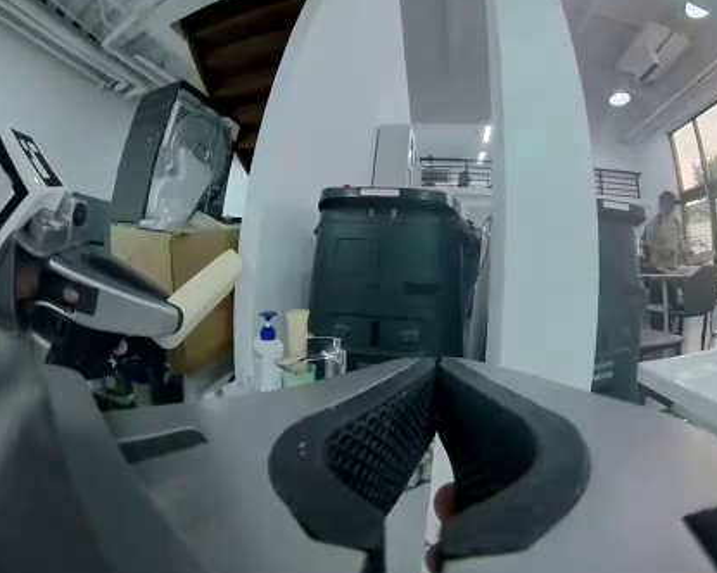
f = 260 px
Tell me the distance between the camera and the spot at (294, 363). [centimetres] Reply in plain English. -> 55 cm, roughly.
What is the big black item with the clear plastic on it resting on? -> a cardboard box
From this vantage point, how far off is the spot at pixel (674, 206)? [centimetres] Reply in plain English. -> I'd estimate 225 cm.
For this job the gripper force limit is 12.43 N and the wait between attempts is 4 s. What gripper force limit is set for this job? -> The gripper force limit is 12.43 N.
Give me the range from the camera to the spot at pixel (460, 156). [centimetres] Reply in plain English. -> Looks like 563 cm.
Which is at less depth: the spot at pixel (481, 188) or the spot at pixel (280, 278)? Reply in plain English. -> The spot at pixel (280, 278) is nearer.
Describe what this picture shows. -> A robot gripper's dark jaws are in the foreground of a bright indoor space with a large dark bin, some bottles, a cardboard box and a person in the background.
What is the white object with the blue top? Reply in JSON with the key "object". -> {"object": "pump bottle"}
